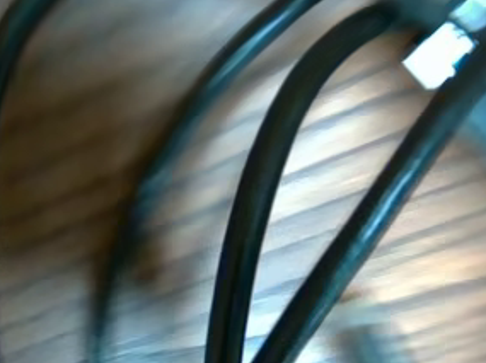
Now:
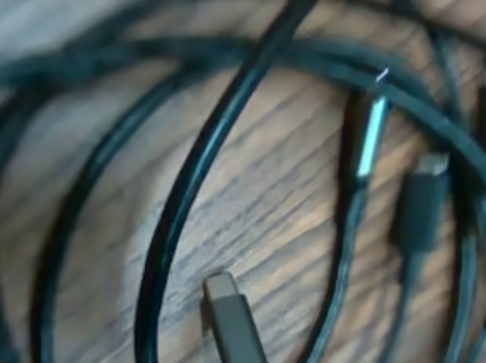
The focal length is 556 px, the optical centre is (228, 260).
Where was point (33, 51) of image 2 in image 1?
out of view
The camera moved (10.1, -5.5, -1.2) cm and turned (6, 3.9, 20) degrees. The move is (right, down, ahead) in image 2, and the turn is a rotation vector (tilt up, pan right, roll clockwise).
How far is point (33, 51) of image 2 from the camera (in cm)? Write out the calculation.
Same point in image 1: out of view, so can't triangulate
Depth by eye ≈ 13.0 cm
